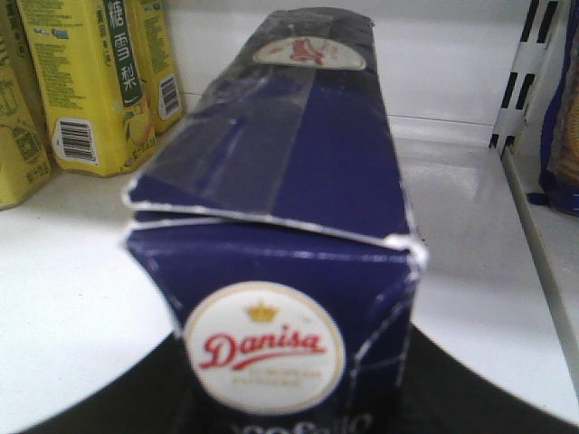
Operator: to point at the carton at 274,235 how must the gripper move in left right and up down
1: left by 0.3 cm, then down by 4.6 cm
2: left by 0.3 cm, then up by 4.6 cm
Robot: 2
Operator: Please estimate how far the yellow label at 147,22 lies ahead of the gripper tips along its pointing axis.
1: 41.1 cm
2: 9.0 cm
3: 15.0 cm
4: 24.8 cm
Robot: 4
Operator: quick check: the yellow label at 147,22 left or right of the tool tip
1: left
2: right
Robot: 1
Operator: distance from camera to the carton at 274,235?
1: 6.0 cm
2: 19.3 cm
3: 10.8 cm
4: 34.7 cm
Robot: 1
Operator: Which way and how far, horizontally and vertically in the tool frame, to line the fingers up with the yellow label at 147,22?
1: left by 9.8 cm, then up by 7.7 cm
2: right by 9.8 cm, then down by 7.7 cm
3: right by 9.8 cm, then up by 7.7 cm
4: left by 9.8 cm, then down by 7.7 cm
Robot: 1
